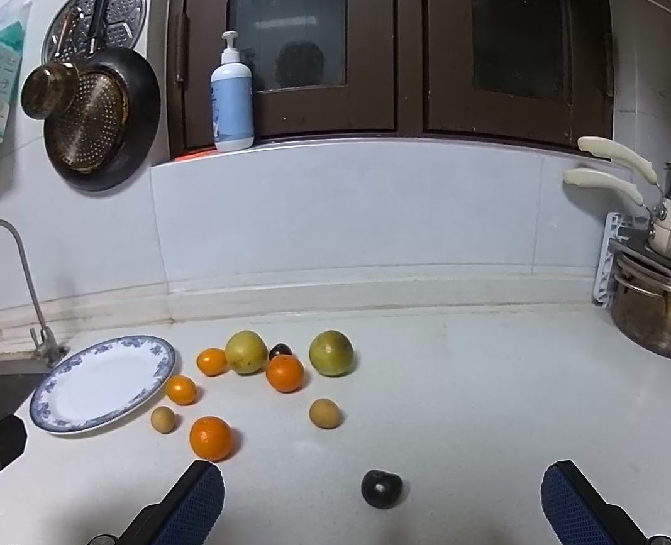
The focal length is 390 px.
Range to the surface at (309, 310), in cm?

~58.1 cm

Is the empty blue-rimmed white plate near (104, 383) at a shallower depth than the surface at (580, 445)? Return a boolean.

false

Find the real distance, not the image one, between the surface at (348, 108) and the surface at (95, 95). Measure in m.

~0.383 m

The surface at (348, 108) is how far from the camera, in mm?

~565 mm

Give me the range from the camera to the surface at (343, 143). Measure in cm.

~51.8 cm

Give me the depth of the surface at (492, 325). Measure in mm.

~510 mm

